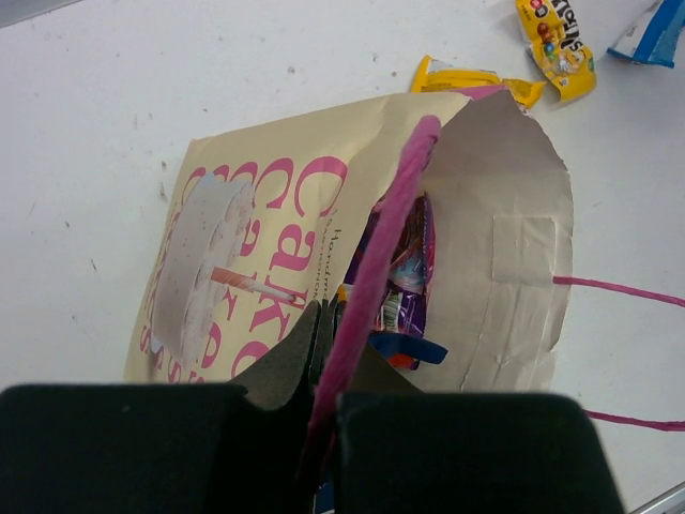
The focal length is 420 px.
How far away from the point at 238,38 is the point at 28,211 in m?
0.270

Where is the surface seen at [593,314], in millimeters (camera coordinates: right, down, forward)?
(246, 54, 417)

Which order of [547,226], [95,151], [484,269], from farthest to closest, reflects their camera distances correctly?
[95,151], [484,269], [547,226]

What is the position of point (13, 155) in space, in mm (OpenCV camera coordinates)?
(-328, -102, 402)

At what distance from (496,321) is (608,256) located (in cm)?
23.1

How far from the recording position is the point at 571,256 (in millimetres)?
249

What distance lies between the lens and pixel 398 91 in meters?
0.437

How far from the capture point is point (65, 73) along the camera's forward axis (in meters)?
0.417

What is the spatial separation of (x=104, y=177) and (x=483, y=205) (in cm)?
35.6

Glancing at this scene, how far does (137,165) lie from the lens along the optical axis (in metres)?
0.409

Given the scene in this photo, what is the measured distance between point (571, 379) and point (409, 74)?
1.154ft

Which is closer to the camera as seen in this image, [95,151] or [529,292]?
[529,292]

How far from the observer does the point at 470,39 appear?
45.1 centimetres

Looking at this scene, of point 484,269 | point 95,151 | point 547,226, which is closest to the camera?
point 547,226

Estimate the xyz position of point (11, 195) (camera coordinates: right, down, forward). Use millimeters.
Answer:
(-326, -63, 397)

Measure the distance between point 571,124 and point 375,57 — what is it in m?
0.222

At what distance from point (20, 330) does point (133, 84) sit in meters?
0.261

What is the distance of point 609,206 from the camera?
43.4 centimetres

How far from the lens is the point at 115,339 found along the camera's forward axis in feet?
1.262

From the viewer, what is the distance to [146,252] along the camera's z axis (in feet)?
1.304

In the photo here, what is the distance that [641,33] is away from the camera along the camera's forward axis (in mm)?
445

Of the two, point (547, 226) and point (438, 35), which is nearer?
point (547, 226)
